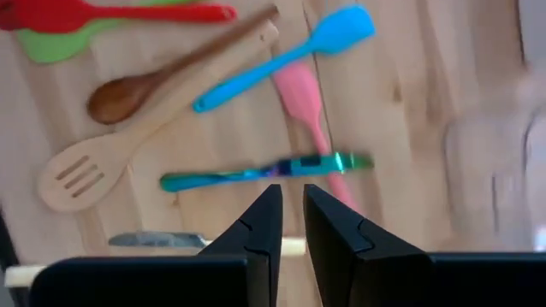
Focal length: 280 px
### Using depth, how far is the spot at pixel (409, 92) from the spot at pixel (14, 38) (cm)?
41.5 cm

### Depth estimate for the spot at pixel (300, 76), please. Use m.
0.294 m

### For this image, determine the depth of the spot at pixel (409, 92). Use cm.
30.6 cm

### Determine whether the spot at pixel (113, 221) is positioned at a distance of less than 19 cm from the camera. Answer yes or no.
No

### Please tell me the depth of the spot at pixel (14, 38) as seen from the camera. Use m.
0.277 m

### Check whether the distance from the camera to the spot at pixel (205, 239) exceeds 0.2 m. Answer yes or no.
Yes

